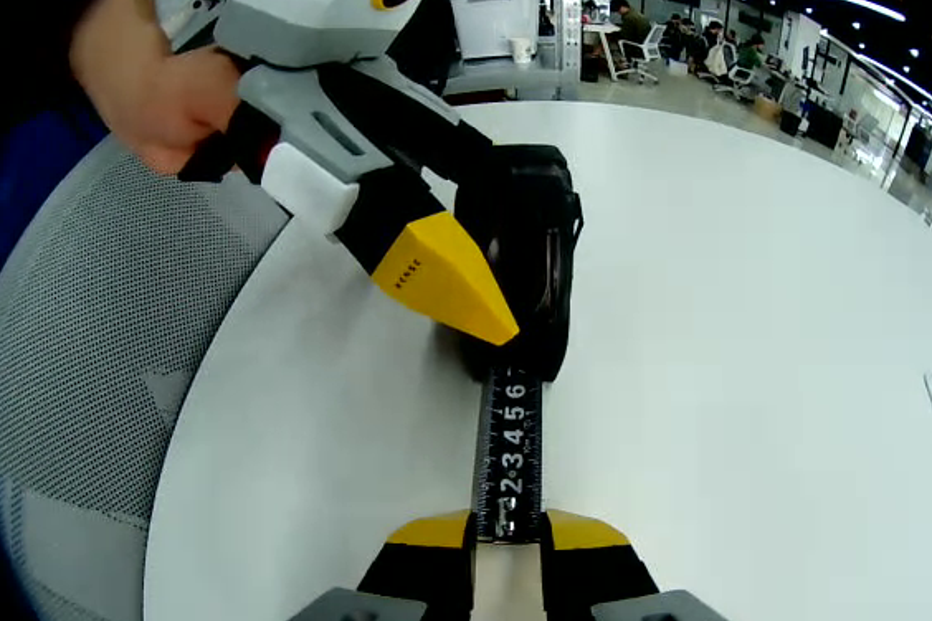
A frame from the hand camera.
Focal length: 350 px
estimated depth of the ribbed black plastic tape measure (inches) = 5.3
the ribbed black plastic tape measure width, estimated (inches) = 0.9
